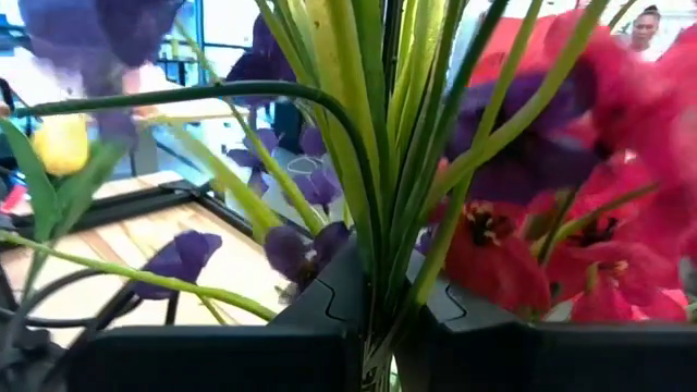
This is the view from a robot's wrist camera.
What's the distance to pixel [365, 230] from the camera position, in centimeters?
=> From the look of it, pixel [365, 230] is 8.7cm from the camera.
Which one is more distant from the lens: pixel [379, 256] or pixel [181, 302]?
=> As for pixel [379, 256] and pixel [181, 302], the farther away is pixel [181, 302].
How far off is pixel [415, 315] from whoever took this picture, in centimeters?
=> The depth of pixel [415, 315] is 7.2cm.
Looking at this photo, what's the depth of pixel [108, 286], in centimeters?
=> In camera coordinates, pixel [108, 286] has a depth of 47.8cm.
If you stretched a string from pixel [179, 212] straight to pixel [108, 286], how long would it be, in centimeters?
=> The real-world distance between pixel [179, 212] and pixel [108, 286] is approximately 22.3cm.
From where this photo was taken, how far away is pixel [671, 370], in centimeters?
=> The camera is separated from pixel [671, 370] by 3.6cm.
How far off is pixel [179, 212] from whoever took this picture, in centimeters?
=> The camera sees pixel [179, 212] at a depth of 68.2cm.
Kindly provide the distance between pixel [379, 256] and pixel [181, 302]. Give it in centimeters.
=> A straight line from pixel [379, 256] to pixel [181, 302] would be 45.6cm long.
